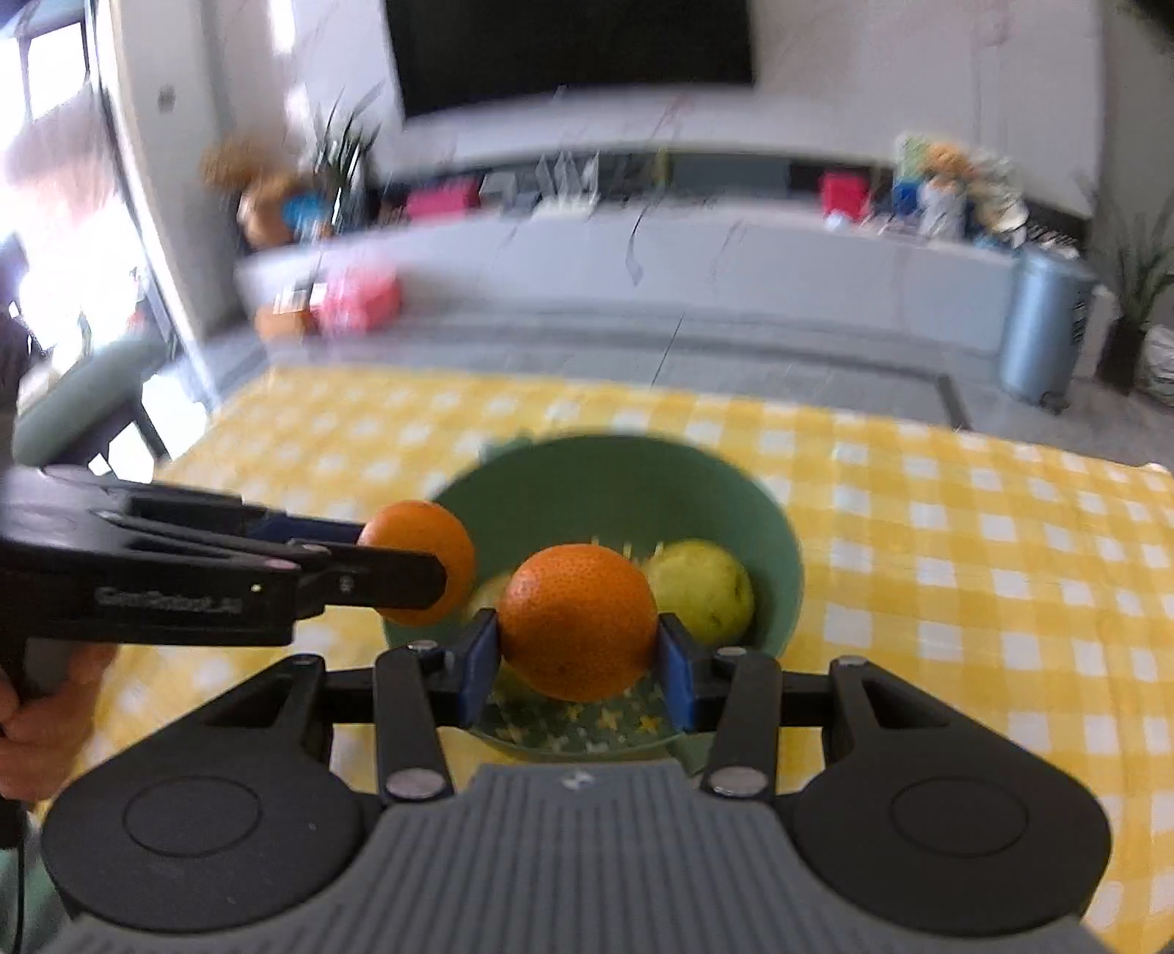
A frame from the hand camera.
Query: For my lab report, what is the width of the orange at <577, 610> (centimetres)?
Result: 3.8 cm
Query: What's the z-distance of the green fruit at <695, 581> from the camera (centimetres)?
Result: 25.5 cm
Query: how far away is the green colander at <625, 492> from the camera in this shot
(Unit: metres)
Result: 0.328 m
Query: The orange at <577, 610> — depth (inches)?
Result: 4.8 in
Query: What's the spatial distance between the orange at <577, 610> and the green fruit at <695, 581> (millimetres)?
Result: 146 mm
